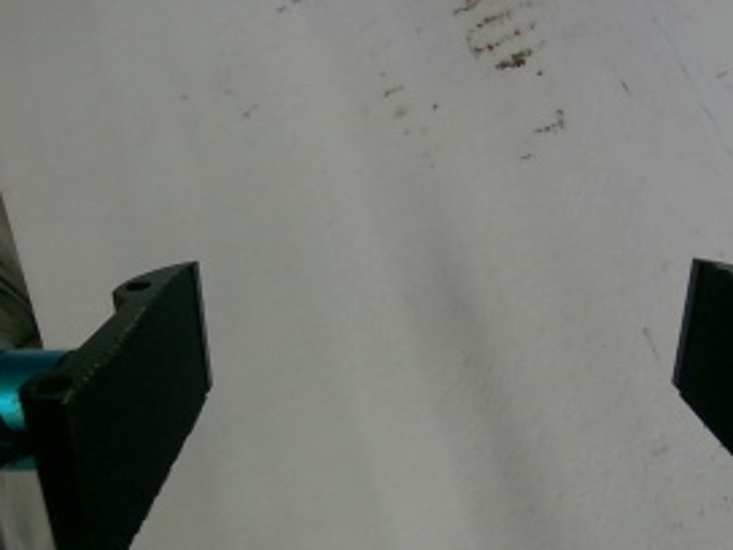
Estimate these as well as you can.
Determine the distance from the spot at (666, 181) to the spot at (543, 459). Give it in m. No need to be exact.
Roughly 0.12 meters in a straight line.
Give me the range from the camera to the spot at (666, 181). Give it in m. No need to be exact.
About 0.23 meters.
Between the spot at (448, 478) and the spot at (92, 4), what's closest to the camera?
Looks like the spot at (448, 478).
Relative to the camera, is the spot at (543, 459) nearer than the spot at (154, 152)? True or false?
True
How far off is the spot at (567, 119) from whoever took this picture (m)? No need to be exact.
0.24 meters.
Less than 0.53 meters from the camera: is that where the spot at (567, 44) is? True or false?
True
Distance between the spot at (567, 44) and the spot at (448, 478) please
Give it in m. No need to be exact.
About 0.19 meters.
